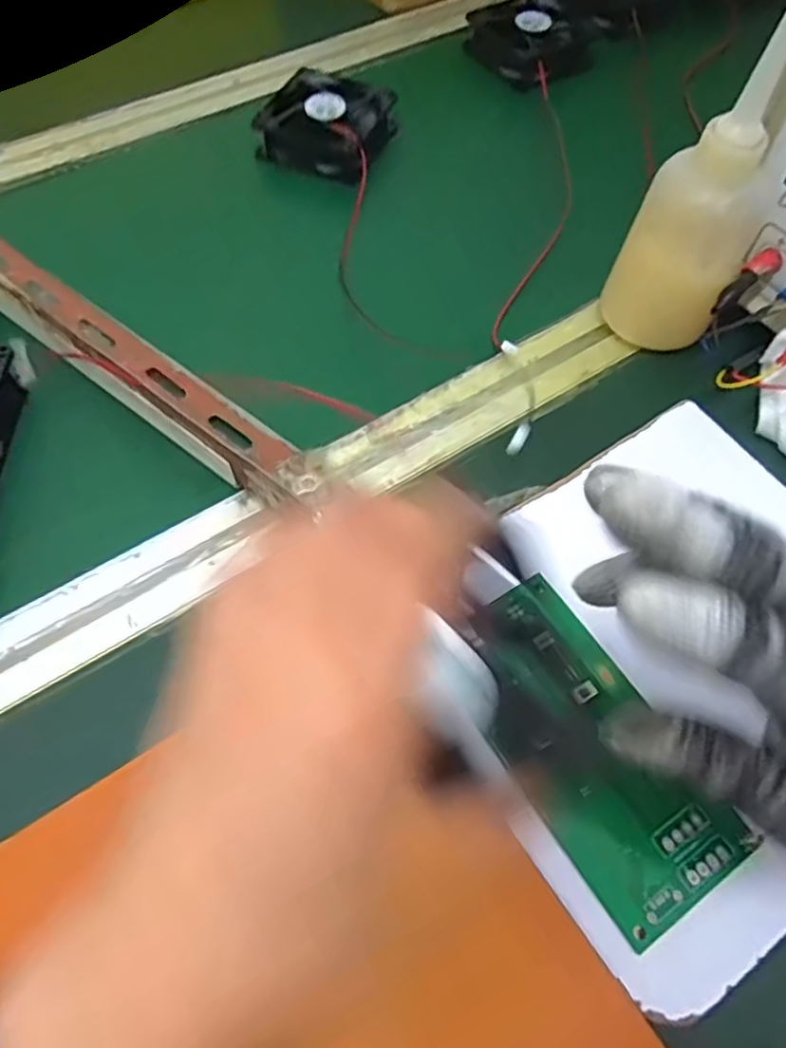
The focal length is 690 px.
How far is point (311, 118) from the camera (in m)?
0.478
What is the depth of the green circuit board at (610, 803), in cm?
27.9
